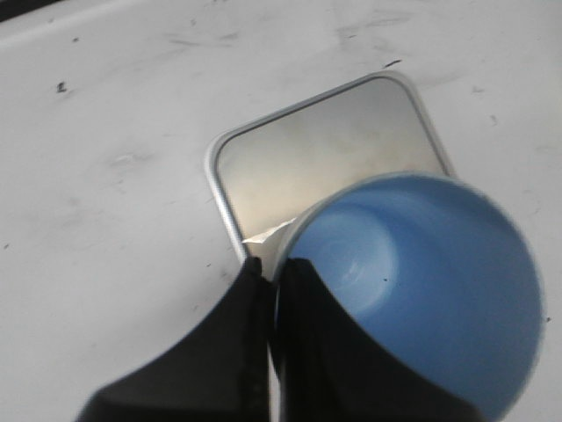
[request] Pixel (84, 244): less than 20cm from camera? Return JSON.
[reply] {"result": false}
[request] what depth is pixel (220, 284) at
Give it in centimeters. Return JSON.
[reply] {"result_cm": 28.7}
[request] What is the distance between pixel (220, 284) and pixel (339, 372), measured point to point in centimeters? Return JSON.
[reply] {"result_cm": 22.6}
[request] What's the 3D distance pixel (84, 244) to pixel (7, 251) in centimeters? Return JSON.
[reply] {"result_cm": 4.7}
